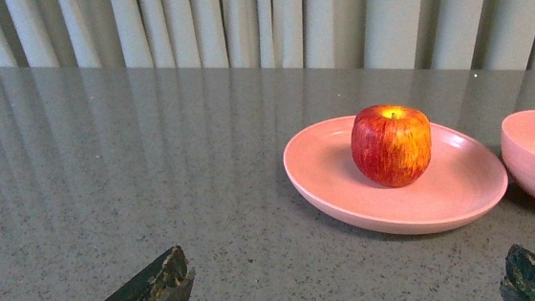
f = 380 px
**Question:** To slip past the plate at (461,184) without contact, should the gripper travel along the left or right part of the frame?
**Answer:** left

**Question:** If the camera image were accidentally flipped horizontally once, which side of the gripper would the apple be on, right or left?
**Answer:** left

**Question:** Which side of the apple would you tap to send it away from the middle of the picture, left or right?
**Answer:** left

